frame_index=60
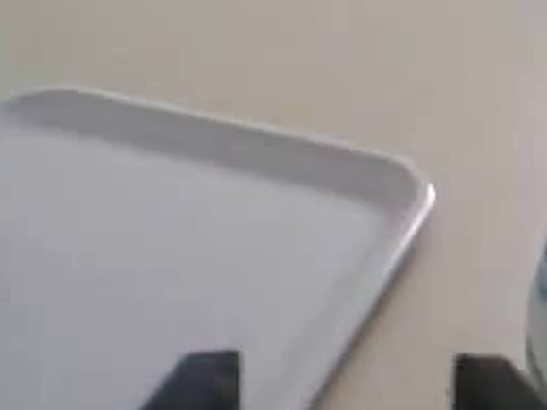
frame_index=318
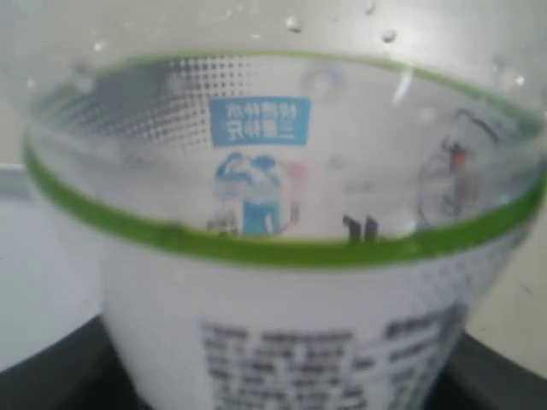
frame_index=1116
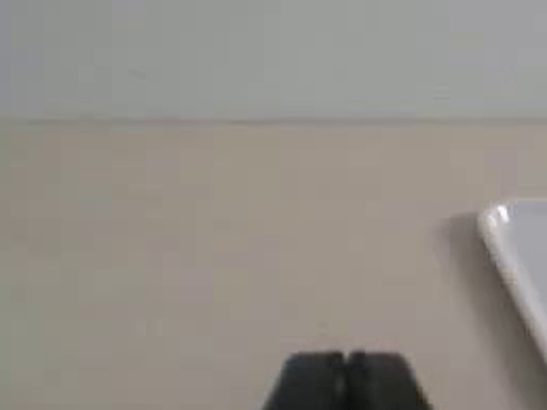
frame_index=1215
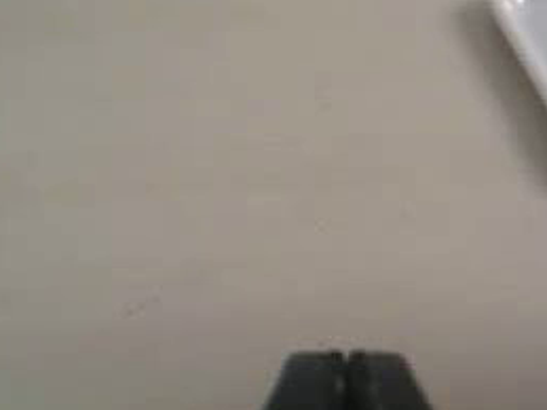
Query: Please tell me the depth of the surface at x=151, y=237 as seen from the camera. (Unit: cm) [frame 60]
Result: Depth: 36 cm.
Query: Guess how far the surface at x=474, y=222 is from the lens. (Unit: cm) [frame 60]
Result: 35 cm or so.
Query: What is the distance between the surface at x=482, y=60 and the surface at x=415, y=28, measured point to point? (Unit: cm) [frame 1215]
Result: It comes to 4 cm.
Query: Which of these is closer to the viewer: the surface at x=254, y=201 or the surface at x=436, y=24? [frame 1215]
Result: Looks like the surface at x=254, y=201.
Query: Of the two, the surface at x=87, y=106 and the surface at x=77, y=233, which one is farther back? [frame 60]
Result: The surface at x=87, y=106, by depth.
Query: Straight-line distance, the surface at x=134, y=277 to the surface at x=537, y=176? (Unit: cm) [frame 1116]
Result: The distance is about 27 cm.
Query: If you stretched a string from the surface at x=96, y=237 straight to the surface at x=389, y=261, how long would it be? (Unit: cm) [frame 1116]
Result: Looks like 16 cm.
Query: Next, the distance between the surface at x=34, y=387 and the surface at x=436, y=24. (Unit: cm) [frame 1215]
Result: I get 30 cm.
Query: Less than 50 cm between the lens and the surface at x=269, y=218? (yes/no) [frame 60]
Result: yes
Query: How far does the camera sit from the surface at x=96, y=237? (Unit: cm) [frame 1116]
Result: Roughly 58 cm.
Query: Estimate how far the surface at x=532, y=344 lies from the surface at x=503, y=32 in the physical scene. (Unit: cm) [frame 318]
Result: Close to 29 cm.
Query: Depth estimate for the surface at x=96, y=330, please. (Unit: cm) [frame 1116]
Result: 51 cm.
